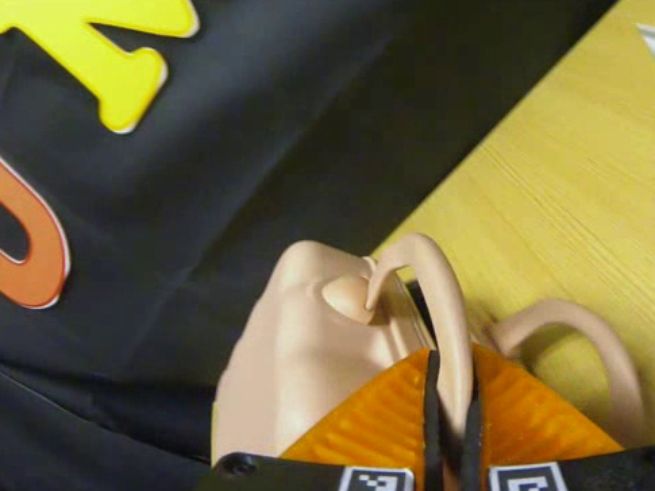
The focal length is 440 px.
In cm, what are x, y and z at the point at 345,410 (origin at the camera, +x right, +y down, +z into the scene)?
(0.2, 5.2, 11.2)

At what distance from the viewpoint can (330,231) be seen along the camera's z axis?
52.1cm

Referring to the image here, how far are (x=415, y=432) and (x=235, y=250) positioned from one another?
453 mm

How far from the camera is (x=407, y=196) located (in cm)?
50.0

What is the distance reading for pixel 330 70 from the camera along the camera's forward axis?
0.40 metres

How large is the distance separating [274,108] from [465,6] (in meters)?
0.24

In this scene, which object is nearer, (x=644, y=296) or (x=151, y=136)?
(x=644, y=296)

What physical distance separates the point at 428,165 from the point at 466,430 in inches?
16.59

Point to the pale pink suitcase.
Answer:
(304, 344)

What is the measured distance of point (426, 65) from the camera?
0.40 meters

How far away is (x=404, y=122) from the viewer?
0.44 m

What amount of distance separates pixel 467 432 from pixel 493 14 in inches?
17.82

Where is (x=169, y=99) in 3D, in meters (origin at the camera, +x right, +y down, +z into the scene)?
(-0.179, -0.163, 0.416)

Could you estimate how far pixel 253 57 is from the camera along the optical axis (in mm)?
393

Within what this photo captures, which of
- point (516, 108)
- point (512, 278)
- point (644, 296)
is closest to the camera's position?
point (644, 296)

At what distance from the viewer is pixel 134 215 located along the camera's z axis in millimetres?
500

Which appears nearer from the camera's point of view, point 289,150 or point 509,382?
point 509,382

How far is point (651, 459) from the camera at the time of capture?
59mm
